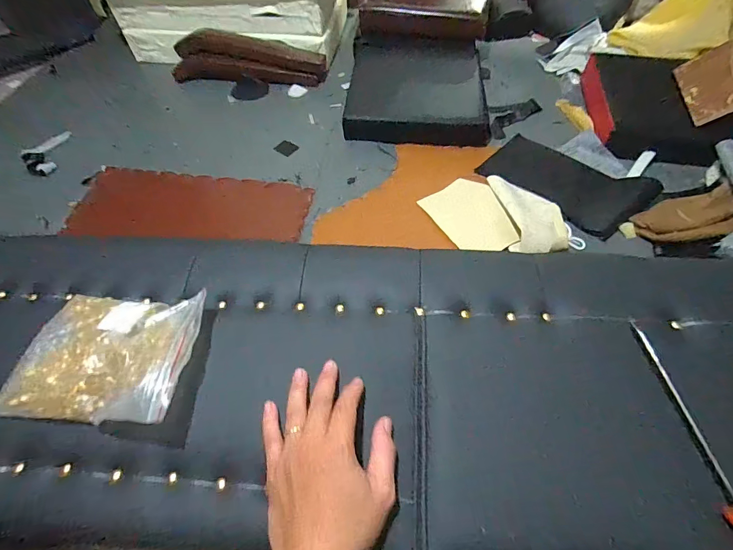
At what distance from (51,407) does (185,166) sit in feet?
3.444

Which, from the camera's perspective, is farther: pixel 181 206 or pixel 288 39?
pixel 288 39

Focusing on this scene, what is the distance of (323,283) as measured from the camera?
1.599 ft

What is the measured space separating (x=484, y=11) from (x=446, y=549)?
1.811 m

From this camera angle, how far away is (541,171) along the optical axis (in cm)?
110.7

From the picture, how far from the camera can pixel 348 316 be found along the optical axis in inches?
18.16

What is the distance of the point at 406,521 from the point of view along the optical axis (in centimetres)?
33.3

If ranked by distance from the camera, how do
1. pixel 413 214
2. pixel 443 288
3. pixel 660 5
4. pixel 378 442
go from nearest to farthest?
pixel 378 442 < pixel 443 288 < pixel 413 214 < pixel 660 5

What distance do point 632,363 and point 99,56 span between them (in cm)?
230.1

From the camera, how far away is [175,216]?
1.049 meters

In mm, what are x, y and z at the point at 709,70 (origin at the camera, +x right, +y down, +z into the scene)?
(1011, -603, 1141)

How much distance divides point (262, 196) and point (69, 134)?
2.989 feet

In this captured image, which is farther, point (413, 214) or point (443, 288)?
point (413, 214)

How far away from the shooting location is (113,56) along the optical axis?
1752 millimetres

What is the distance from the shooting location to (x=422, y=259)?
0.486m

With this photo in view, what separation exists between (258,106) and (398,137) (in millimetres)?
578

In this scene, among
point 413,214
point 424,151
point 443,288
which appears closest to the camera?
point 443,288

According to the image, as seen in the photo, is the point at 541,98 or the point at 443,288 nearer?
the point at 443,288

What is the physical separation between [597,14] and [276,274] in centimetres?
172.6

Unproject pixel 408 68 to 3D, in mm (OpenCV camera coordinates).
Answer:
(156, -768, 1437)

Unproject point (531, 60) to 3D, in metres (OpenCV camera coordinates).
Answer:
(0.661, -0.862, 1.551)

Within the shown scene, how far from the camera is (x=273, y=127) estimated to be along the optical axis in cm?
137.2

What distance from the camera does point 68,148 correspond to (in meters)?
1.405
